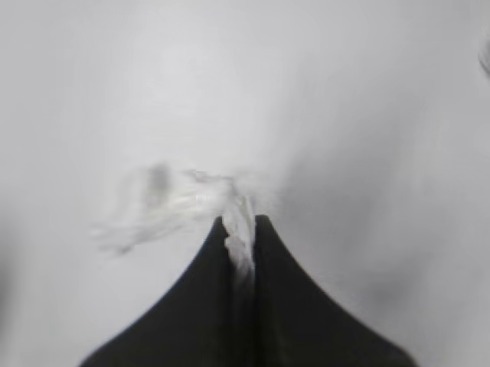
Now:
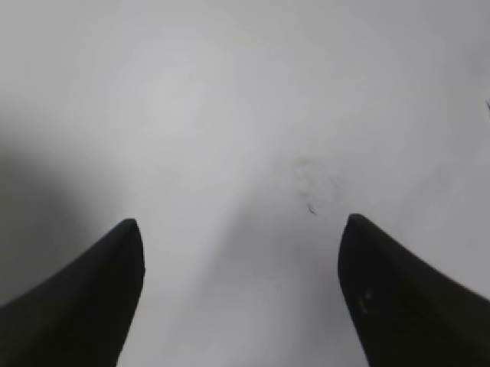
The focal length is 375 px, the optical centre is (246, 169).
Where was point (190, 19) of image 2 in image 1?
out of view
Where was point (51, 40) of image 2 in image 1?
out of view
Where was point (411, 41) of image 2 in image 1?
out of view
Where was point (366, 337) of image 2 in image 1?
on the gripper
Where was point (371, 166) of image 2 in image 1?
[295, 182]
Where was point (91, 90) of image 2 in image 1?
out of view
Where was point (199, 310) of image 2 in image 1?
out of view
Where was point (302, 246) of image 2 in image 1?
hidden
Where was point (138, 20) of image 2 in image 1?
out of view
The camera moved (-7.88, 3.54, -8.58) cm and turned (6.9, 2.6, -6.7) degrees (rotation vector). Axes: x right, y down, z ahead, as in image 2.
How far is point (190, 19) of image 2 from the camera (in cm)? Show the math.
In image 1: out of view, so can't triangulate
Depth by eye ≈ 26.0 cm
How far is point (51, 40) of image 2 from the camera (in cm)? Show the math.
In image 1: out of view, so can't triangulate
Depth by eye ≈ 25.6 cm
